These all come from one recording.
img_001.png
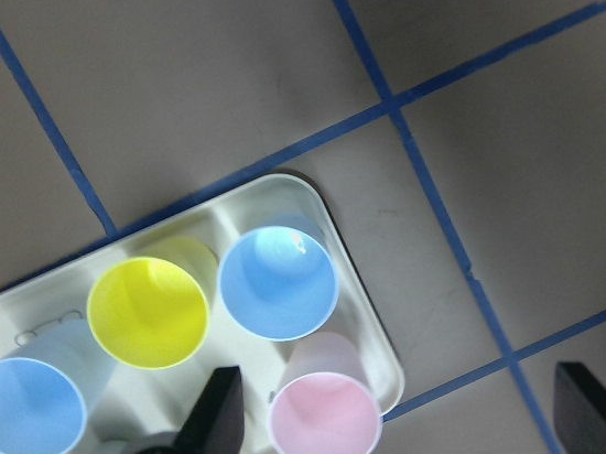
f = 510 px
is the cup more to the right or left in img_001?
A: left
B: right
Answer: A: left
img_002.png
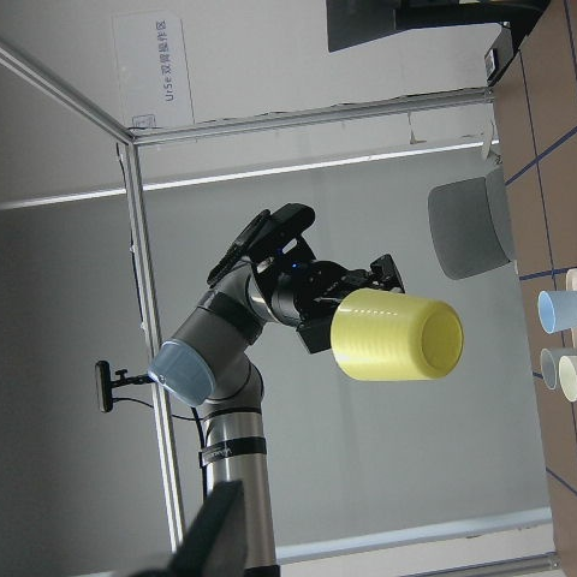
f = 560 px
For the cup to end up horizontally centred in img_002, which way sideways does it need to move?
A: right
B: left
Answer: B: left
